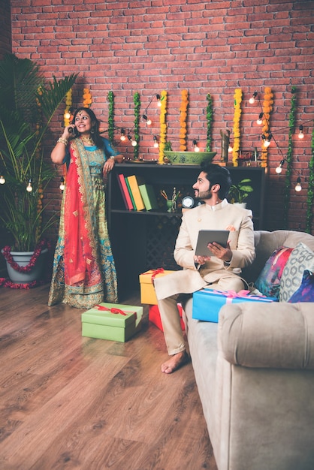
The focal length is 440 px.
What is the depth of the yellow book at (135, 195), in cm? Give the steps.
Edges: (130, 175), (141, 210)
Actual size ≈ 35.3 cm
Size in pixels = √((141 - 130)² + (210 - 175)²) = 37 px
Distance from the camera = focal length · actual size / size in pixels = 440 · 35.3 / 37 = 419.8 cm
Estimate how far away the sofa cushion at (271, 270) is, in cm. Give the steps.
Edges: (282, 247), (267, 297)
Actual size ≈ 29.2 cm
Size in pixels = √((282 - 267)² + (297 - 247)²) = 52 px
Distance from the camera = focal length · actual size / size in pixels = 440 · 29.2 / 52 = 247.1 cm
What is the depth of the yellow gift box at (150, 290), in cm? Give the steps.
Edges: (156, 269), (156, 305)
Actual size ≈ 28.9 cm
Size in pixels = 305 - 269 = 36 px
Distance from the camera = focal length · actual size / size in pixels = 440 · 28.9 / 36 = 353.2 cm
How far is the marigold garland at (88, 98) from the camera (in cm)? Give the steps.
Edges: (87, 87), (87, 107)
Actual size ≈ 21.6 cm
Size in pixels = 107 - 87 = 20 px
Distance from the camera = focal length · actual size / size in pixels = 440 · 21.6 / 20 = 475.2 cm
